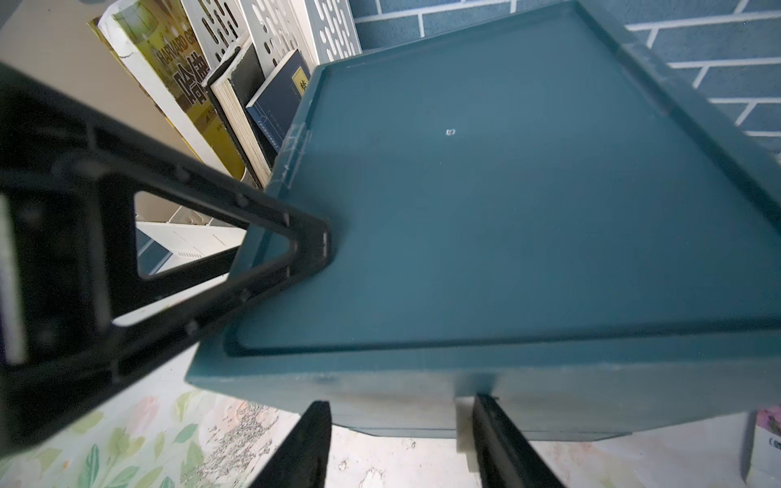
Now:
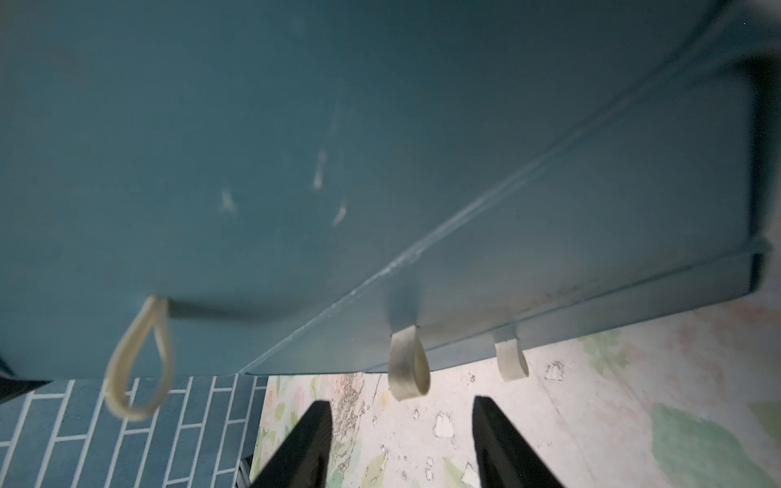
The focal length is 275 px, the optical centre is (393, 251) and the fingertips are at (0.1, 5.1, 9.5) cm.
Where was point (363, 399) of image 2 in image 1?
[271, 437]
